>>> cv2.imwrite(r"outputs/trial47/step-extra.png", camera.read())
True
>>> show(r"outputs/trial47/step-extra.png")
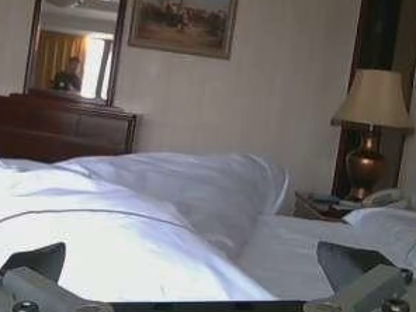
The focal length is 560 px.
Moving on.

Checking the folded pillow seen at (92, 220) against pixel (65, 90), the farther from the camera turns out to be pixel (65, 90).
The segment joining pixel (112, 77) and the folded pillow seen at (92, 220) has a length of 3.4 m.
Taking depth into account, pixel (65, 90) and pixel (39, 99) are 0.4 m apart.
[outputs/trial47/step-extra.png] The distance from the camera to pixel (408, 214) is 2.3 m.
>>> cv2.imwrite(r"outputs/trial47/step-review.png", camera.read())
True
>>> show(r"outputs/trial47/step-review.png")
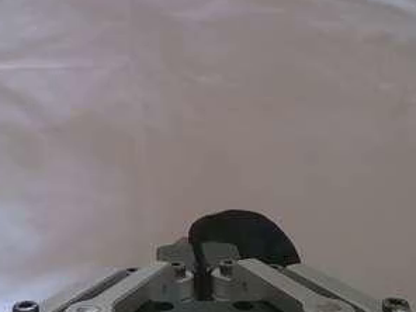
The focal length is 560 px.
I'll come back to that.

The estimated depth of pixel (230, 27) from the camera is 0.8 m.
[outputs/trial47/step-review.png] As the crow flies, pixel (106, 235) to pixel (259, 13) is 0.6 m.
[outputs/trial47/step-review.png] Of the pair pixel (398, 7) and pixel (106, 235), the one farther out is pixel (398, 7).
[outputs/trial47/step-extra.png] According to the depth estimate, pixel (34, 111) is 3.6 m from the camera.
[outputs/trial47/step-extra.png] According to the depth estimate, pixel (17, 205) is 0.8 m from the camera.
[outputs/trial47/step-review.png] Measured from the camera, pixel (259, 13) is 0.9 m away.
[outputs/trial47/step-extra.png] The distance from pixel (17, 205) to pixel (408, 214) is 1.8 m.
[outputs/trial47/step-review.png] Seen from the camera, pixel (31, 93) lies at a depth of 0.6 m.
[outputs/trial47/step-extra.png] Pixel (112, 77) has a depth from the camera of 4.1 m.
